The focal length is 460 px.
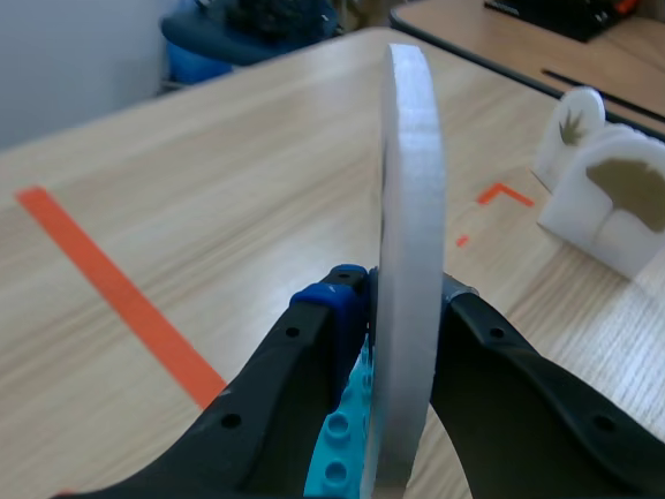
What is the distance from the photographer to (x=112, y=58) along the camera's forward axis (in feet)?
4.33

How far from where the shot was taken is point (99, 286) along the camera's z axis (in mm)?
306

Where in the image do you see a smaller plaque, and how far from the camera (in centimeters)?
[574,123], 38.8 centimeters

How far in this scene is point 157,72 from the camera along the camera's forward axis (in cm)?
153.4

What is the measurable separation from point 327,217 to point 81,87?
1.19m

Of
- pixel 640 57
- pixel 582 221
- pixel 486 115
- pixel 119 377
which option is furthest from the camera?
pixel 640 57

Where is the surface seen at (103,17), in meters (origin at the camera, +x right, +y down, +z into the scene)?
(-0.616, -0.624, 1.249)

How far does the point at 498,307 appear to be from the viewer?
12.62 inches

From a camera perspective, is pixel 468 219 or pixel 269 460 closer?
pixel 269 460

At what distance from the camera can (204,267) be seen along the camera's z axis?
1.064 feet

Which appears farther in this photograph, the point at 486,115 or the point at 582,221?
the point at 486,115

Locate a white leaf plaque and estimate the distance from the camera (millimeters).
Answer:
[413, 176], 76 millimeters

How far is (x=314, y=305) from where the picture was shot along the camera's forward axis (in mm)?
104

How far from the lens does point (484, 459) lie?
90mm

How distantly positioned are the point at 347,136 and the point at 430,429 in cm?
29.7

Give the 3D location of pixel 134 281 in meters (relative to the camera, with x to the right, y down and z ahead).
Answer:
(-0.135, 0.022, 0.311)

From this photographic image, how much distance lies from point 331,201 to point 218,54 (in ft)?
3.94

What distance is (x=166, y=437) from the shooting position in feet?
0.79

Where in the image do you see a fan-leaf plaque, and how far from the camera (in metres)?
(629, 201), 0.323 metres

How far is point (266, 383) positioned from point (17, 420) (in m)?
0.24
